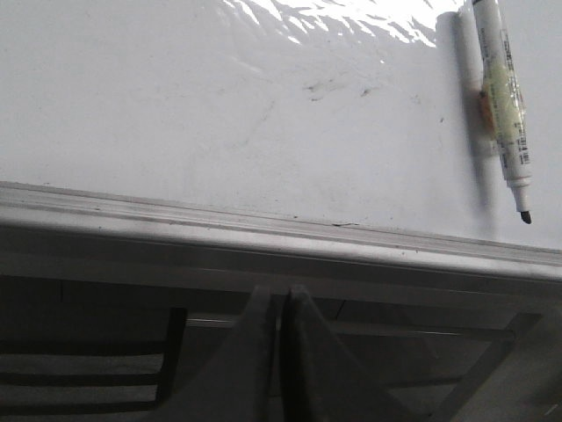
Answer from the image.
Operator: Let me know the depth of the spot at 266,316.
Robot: Around 9.4 cm.
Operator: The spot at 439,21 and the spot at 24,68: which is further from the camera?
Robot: the spot at 439,21
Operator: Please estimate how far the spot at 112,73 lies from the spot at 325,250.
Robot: The distance is about 13.0 cm.
